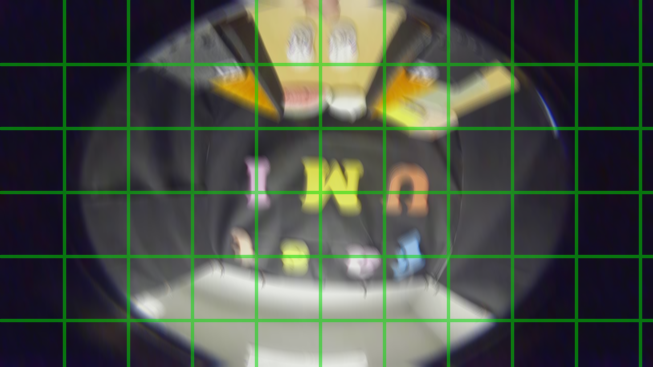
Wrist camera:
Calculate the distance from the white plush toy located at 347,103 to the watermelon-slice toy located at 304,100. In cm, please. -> 18.4
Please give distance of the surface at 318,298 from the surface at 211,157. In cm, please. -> 140.2
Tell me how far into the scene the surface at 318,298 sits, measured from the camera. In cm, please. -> 94.3
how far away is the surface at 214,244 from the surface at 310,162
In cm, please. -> 98.3
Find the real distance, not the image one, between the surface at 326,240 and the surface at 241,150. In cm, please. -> 80.7
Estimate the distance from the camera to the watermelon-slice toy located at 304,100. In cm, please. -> 61.3
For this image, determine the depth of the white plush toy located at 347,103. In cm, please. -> 62.2
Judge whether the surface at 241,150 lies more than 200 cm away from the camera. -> no
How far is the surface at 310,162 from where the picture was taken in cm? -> 90.7
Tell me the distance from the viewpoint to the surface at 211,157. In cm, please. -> 88.2
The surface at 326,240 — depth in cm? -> 91.9
